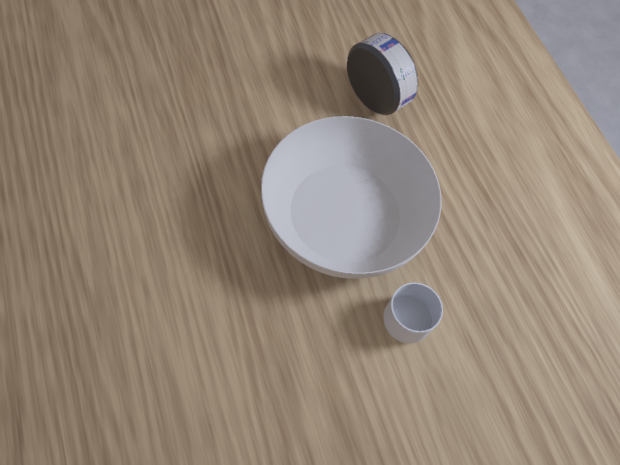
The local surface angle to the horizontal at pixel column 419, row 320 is 0 deg.
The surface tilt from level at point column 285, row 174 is 43 deg.
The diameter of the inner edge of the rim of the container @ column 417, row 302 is 45 mm.
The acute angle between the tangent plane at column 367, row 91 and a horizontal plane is 90 deg.
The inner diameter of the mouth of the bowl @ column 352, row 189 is 173 mm.
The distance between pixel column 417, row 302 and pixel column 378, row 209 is 106 mm.
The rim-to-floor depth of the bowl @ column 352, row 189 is 46 mm.
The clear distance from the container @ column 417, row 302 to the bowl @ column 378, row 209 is 16 mm.
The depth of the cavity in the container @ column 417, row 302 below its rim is 32 mm.
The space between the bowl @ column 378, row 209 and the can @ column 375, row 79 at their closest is 39 mm.
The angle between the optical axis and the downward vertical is 27 deg.
